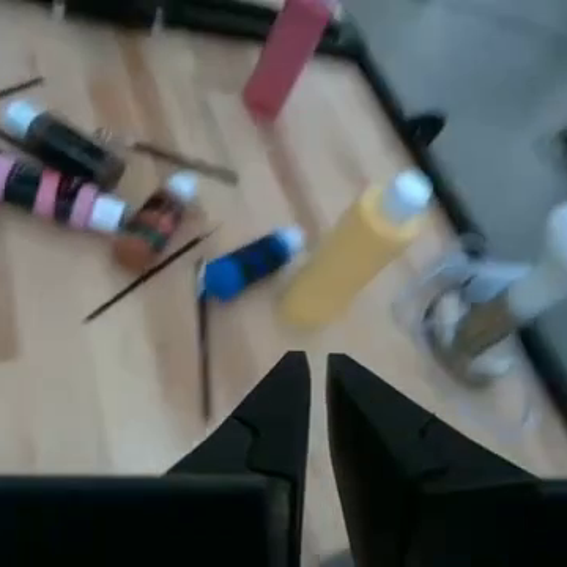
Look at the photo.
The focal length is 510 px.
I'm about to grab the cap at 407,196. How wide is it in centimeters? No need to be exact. 4 centimeters
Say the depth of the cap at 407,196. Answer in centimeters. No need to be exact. 34 centimeters
